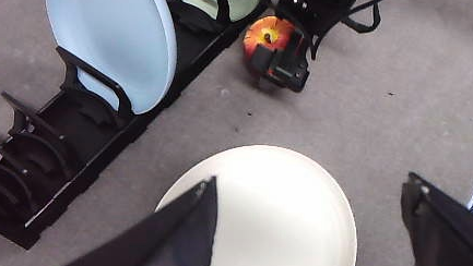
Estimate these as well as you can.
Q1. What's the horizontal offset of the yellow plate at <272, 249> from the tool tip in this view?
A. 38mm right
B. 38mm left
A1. B. 38mm left

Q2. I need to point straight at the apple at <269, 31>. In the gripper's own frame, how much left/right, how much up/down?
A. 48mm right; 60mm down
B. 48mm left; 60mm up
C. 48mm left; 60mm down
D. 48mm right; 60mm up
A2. C. 48mm left; 60mm down

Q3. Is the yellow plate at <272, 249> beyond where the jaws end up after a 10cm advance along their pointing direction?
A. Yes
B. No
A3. A. Yes

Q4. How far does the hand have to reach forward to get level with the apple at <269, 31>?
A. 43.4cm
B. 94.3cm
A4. A. 43.4cm

